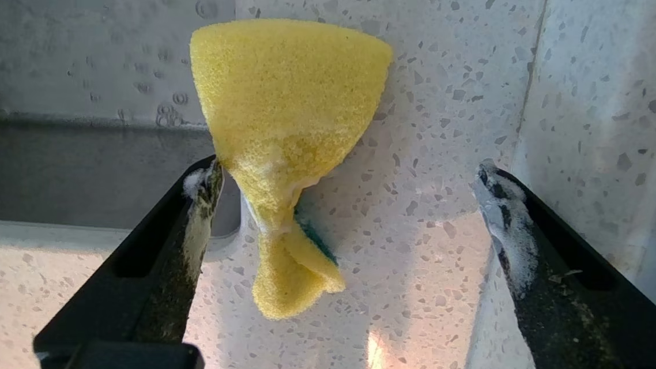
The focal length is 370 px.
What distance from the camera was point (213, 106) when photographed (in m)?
0.11

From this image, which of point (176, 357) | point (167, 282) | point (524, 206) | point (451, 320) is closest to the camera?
point (176, 357)

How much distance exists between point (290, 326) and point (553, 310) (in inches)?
4.32

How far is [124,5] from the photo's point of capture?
1.095ft

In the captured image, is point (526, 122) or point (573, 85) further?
point (526, 122)

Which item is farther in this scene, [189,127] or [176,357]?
[189,127]

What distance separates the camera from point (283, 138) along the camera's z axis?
110mm

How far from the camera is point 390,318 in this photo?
0.522 ft

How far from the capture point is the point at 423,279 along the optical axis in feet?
0.50

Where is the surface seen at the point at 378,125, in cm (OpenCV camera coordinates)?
(1.8, -2.1, 13.5)

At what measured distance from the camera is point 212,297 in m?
0.16

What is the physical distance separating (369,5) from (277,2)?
0.03m

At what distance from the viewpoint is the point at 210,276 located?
0.16 meters

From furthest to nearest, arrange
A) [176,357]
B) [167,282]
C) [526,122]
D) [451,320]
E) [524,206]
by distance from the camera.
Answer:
[451,320], [526,122], [524,206], [167,282], [176,357]

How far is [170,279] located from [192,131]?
0.29 m

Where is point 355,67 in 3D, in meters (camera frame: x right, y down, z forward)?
(0.008, -0.035, 0.111)

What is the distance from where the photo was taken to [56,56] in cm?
34.5

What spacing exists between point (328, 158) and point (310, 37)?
0.04 m

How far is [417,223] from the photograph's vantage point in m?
0.14

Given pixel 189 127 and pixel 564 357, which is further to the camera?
pixel 189 127

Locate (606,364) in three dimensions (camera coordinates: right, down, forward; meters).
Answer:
(0.049, 0.032, 0.066)

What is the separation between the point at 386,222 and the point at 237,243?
61 millimetres

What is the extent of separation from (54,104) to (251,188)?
1.139 ft
